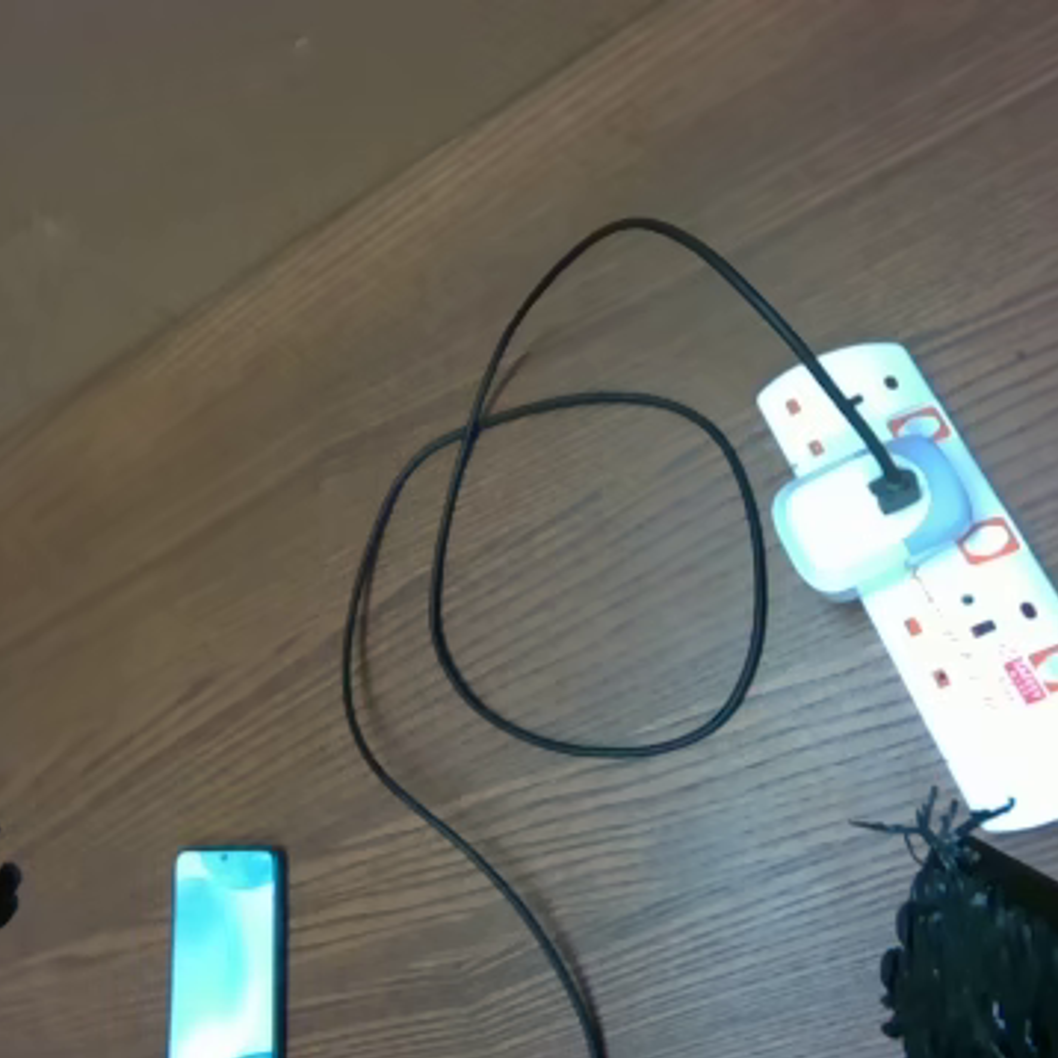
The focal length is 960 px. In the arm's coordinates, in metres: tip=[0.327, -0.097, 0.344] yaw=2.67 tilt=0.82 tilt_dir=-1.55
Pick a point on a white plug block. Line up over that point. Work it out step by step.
White plug block: at (1015, 695)
Where the gripper would land: (838, 818)
Offset right in the image ~ 0.070 m
Offset up in the image ~ 0.046 m
Image right, in the arm's axes = (cos(yaw), sin(yaw)) = (cos(2.67), sin(2.67)) = (-0.891, 0.454)
Image up, in the arm's axes = (-sin(yaw), cos(yaw)) = (-0.454, -0.891)
Move = offset right * image right + offset up * image up = 0.070 * (-0.891, 0.454) + 0.046 * (-0.454, -0.891) = (-0.083, -0.009) m
Target = tip + move = (0.327, -0.097) + (-0.083, -0.009) = (0.244, -0.106) m
Length of the move = sqrt((-0.083)**2 + (-0.009)**2) = 0.083 m
Lined up before moving (within 0.02 m)? 0.083 >= 0.02, so no
